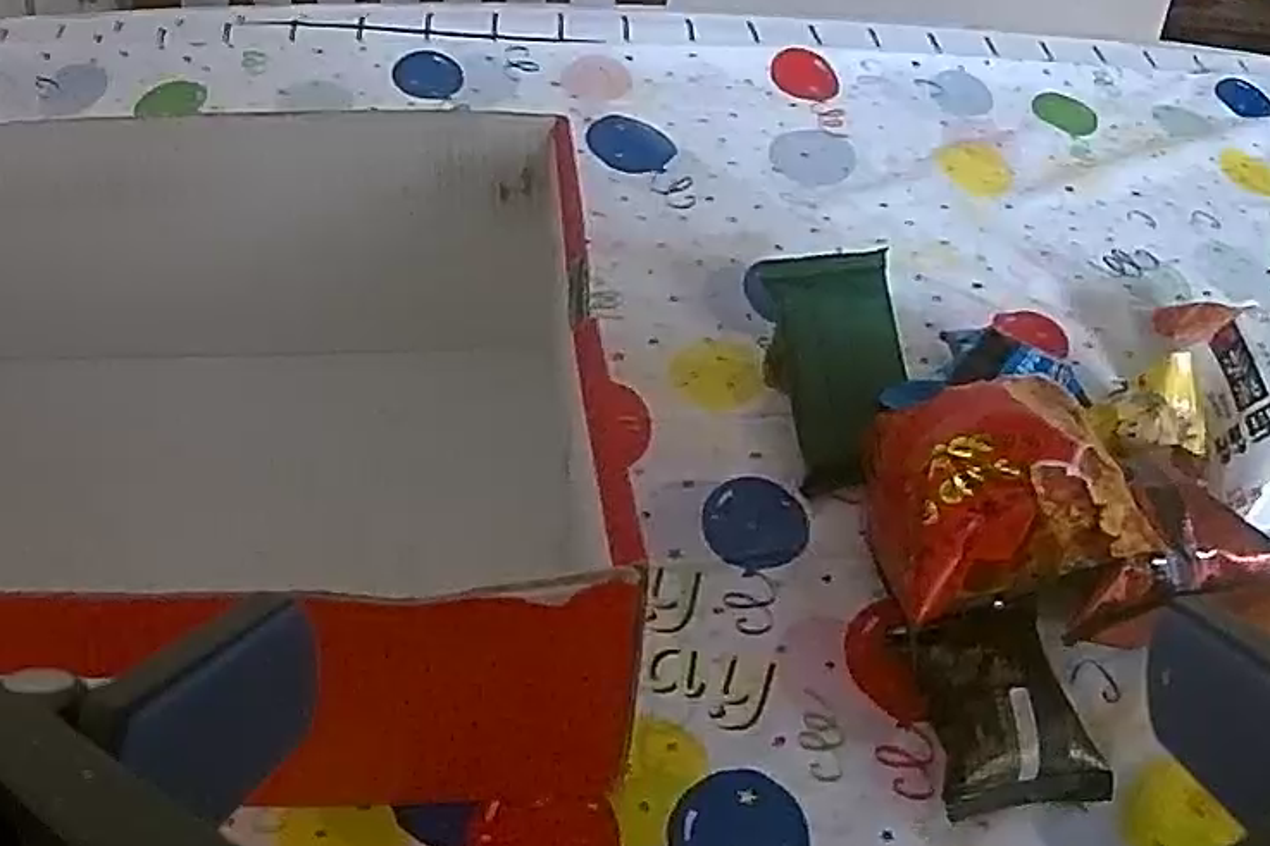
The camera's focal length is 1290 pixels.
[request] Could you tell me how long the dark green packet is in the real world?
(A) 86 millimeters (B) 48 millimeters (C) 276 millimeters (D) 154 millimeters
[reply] A
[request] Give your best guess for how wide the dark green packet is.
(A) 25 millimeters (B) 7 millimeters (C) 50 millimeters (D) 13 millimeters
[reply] C
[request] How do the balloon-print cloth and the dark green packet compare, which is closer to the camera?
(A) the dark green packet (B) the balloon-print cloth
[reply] A
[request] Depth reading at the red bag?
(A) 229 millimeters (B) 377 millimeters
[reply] B
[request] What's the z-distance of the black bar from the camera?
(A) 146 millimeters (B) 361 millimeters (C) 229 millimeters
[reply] B
